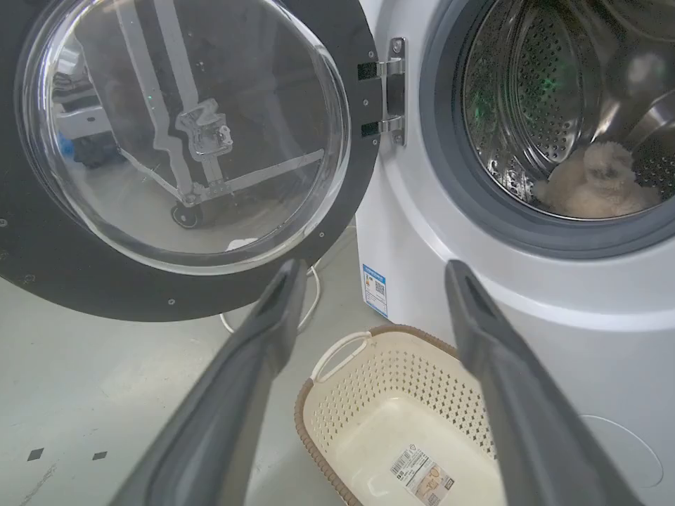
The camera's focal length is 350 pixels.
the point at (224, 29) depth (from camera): 354mm
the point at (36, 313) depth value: 948mm
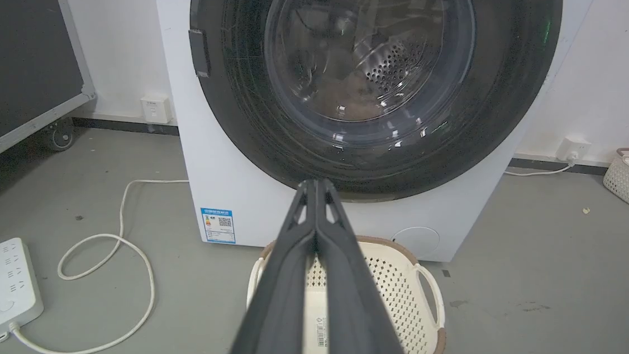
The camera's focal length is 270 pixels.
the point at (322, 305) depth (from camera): 576mm
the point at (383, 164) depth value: 475mm
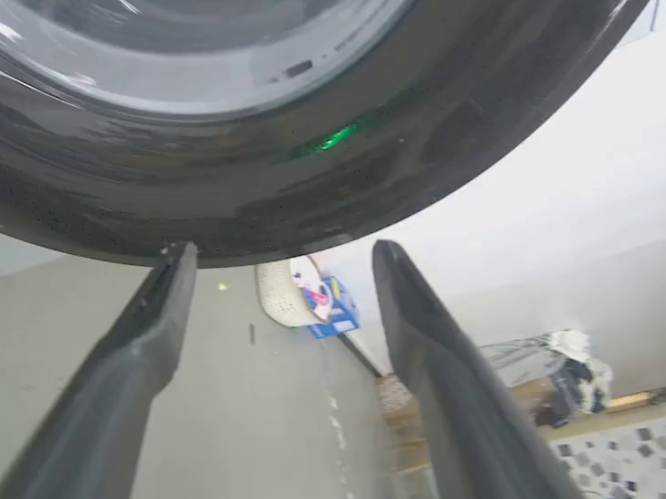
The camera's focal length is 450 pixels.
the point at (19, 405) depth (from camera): 521mm
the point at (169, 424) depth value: 781mm
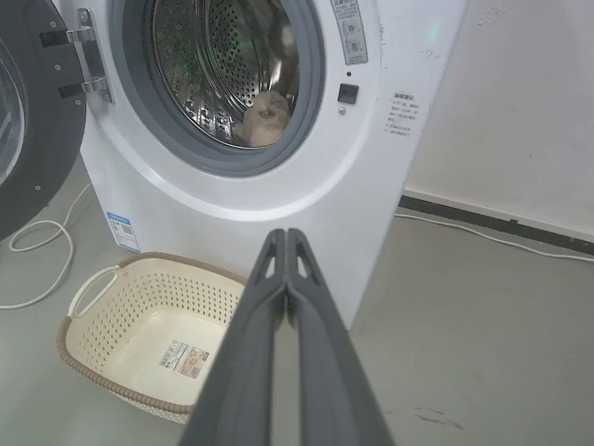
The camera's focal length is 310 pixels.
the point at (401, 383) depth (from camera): 593mm
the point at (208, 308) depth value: 627mm
